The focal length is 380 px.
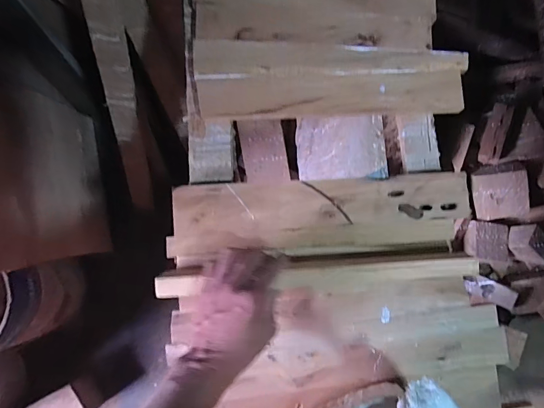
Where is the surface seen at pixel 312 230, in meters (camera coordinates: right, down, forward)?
(0.059, 0.038, 0.518)

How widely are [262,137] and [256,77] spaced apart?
0.552 metres

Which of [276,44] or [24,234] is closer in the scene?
[276,44]

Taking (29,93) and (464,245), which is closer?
(29,93)

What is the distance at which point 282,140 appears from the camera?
1.098 m

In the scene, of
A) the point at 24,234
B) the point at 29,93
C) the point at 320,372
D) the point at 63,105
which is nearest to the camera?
the point at 320,372

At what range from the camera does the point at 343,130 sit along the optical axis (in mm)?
965

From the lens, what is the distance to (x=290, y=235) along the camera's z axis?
1.703 feet

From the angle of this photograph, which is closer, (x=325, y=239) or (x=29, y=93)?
(x=325, y=239)

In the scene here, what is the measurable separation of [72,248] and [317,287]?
801 mm

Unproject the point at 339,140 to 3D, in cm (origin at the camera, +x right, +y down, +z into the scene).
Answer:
(18.1, -16.5, 97.0)

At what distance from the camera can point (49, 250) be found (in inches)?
38.36

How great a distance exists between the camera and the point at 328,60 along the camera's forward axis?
536 millimetres

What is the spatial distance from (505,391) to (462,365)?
984 millimetres

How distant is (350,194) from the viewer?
1.691 ft

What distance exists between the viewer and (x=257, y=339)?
40.8 centimetres

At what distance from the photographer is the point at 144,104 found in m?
0.996

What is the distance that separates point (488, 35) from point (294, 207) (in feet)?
3.066

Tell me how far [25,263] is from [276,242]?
2.153 ft

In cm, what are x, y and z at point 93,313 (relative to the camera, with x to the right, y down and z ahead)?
(-52.7, 33.3, 121.5)

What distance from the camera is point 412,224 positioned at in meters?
0.509

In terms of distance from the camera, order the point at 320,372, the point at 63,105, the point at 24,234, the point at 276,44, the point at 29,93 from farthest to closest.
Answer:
the point at 63,105
the point at 29,93
the point at 24,234
the point at 276,44
the point at 320,372

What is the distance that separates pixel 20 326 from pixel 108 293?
29.1 centimetres
